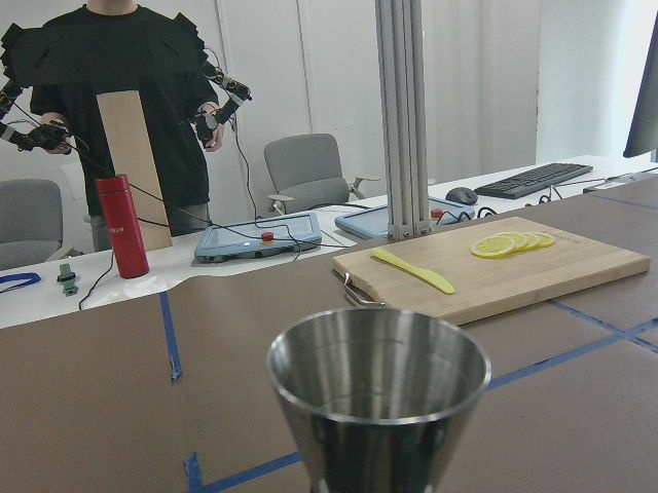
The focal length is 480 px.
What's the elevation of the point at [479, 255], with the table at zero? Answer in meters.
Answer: 0.018 metres.
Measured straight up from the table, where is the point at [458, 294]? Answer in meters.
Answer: 0.018 metres.
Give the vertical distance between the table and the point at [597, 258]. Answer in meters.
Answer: 0.016 metres.
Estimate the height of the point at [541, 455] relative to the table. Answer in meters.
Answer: 0.000 metres.
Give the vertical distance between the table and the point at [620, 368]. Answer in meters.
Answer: 0.000 metres.
